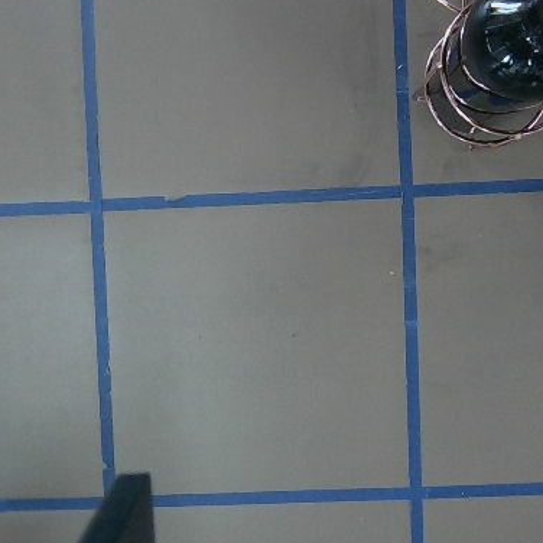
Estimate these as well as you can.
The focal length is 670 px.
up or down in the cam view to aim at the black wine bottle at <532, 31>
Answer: up
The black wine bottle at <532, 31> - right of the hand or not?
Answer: yes
